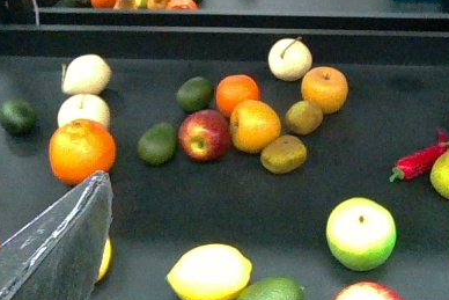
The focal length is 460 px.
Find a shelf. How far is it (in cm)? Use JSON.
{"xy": [432, 93], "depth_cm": 91.0}
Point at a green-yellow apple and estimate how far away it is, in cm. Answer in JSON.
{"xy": [361, 231], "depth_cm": 53.9}
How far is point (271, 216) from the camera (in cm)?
64.0
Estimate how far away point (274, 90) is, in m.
0.923
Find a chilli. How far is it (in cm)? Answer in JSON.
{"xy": [419, 161], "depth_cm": 69.6}
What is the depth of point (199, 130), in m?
0.708
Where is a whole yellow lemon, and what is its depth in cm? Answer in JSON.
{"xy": [211, 275], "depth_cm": 50.2}
